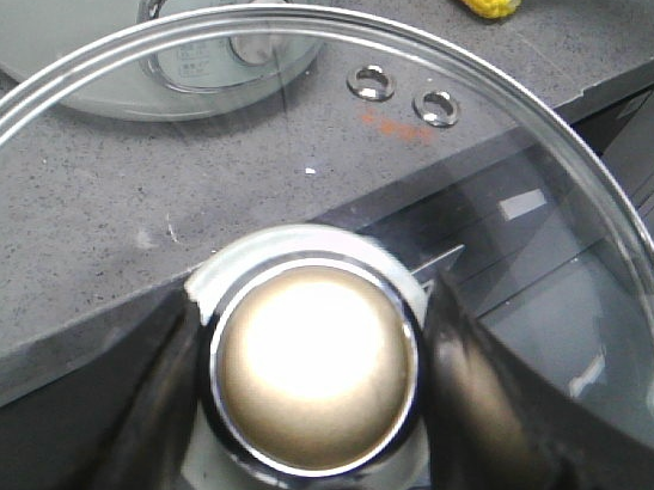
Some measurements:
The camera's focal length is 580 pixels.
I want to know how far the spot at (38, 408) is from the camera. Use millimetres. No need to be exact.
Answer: 76 millimetres
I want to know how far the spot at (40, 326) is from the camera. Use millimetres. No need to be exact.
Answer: 293 millimetres
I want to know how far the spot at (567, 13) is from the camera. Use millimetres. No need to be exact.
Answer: 520 millimetres
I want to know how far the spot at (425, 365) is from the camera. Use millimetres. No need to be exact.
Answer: 116 millimetres
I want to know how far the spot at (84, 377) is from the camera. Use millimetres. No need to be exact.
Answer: 84 millimetres
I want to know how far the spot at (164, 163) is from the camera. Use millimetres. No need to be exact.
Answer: 360 millimetres
